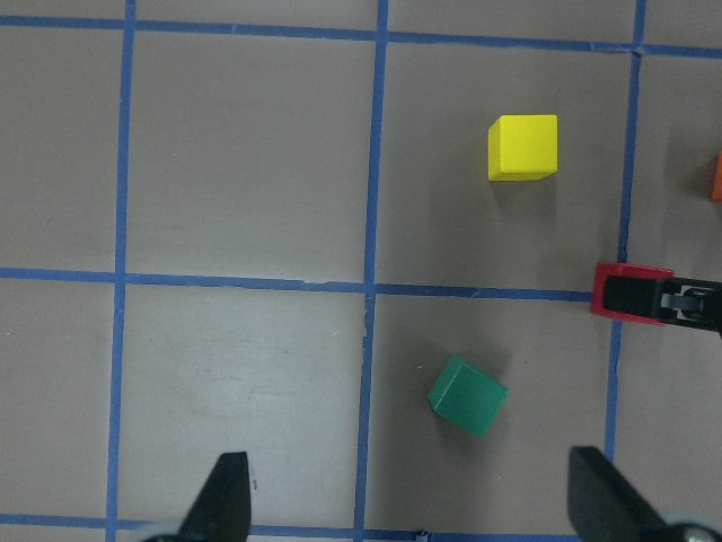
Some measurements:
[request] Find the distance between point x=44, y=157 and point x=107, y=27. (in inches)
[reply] approximately 5.4 inches
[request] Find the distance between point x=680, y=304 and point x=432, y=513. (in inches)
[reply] approximately 11.9 inches
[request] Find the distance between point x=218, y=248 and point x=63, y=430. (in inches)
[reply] approximately 9.1 inches
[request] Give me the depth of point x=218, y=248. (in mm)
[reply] approximately 501 millimeters
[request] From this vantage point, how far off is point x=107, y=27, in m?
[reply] approximately 0.494 meters
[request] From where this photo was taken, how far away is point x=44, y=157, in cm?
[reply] approximately 49.7 centimeters
